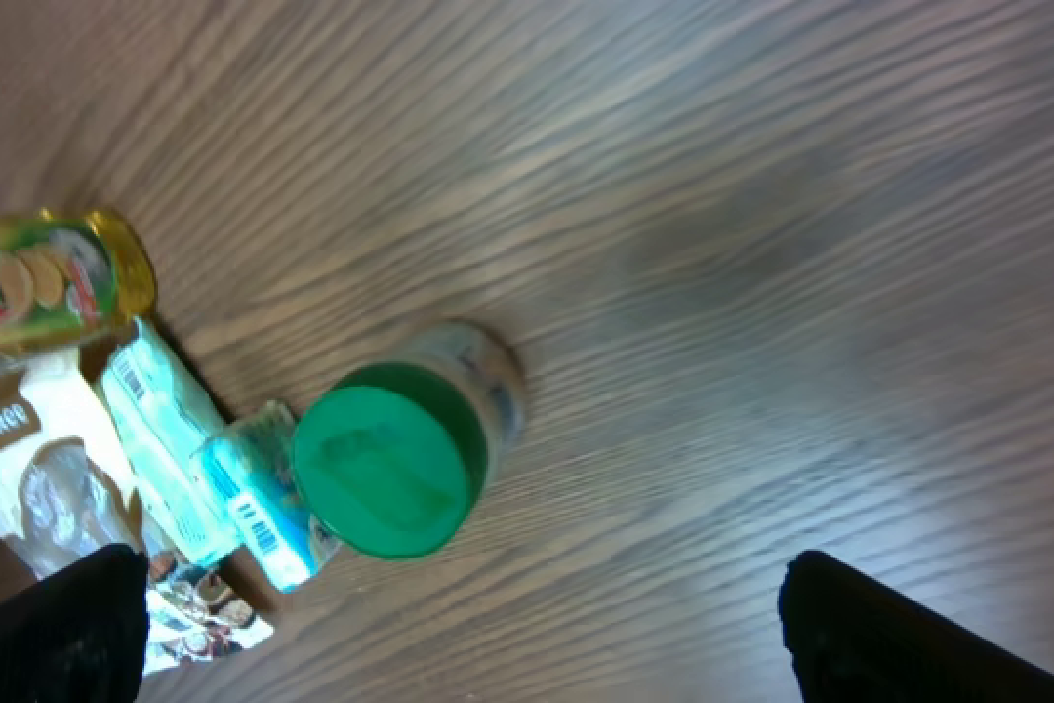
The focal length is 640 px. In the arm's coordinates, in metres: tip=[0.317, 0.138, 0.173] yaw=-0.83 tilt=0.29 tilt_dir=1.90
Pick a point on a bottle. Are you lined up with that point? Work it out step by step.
Bottle: pixel (38, 282)
Spot straight below the gripper: (600, 304)
Gap right in the image: about -0.227 m
Gap up in the image: about 0.008 m
Image right, in the arm's axes = (cos(yaw), sin(yaw)) = (cos(-0.83), sin(-0.83)) = (0.675, -0.738)
Image up, in the arm's axes = (-sin(yaw), cos(yaw)) = (0.738, 0.675)
Move = gap right * image right + gap up * image up = -0.227 * (0.675, -0.738) + 0.008 * (0.738, 0.675) = (-0.147, 0.173) m
Target = tip + move = (0.317, 0.138) + (-0.147, 0.173) = (0.170, 0.311) m
Length of the move = sqrt((-0.147)^2 + 0.173^2) = 0.227 m
Lined up (within 0.02 m)? 0.227 >= 0.02, so no
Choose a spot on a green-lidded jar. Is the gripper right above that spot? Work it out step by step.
Green-lidded jar: pixel (410, 430)
Spot straight below the gripper: (600, 304)
Gap right in the image: about -0.051 m
Gap up in the image: about -0.026 m
Image right, in the arm's axes = (cos(yaw), sin(yaw)) = (cos(-0.83), sin(-0.83)) = (0.675, -0.738)
Image up, in the arm's axes = (-sin(yaw), cos(yaw)) = (0.738, 0.675)
Move = gap right * image right + gap up * image up = -0.051 * (0.675, -0.738) + (-0.026) * (0.738, 0.675) = (-0.054, 0.020) m
Target = tip + move = (0.317, 0.138) + (-0.054, 0.020) = (0.263, 0.158) m
Length of the move = sqrt((-0.054)^2 + 0.020^2) = 0.058 m
Lined up (within 0.02 m)? 0.058 >= 0.02, so no
